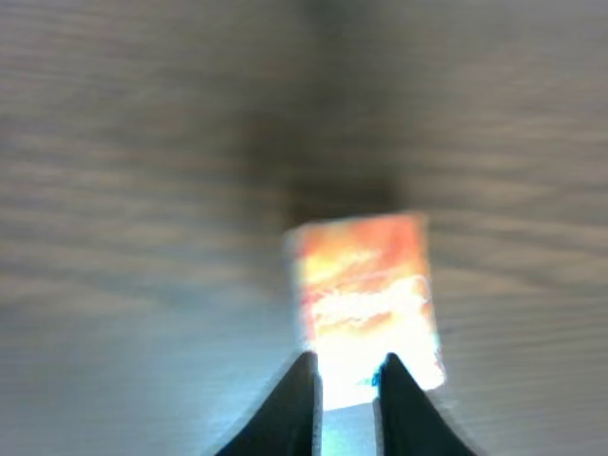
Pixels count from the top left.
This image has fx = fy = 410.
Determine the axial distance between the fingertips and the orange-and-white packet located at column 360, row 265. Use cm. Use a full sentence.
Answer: For the fingertips to be even with the orange-and-white packet located at column 360, row 265, the arm must advance 7 centimeters.
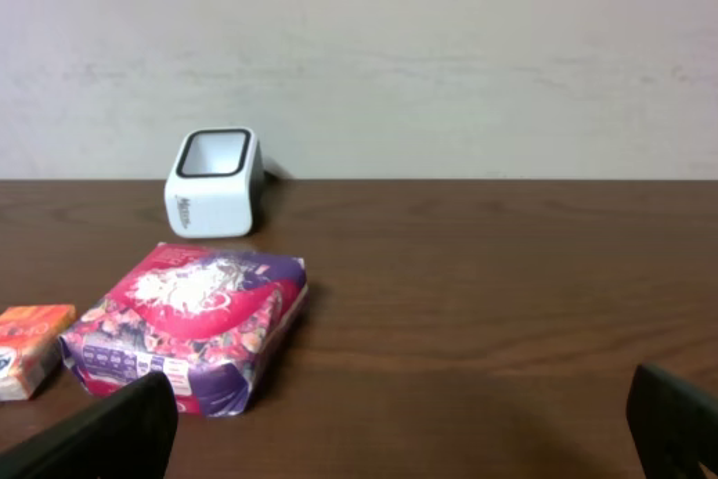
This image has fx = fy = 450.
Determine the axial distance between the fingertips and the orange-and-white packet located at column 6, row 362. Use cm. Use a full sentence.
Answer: For the fingertips to be even with the orange-and-white packet located at column 6, row 362, the arm must advance 16 centimeters.
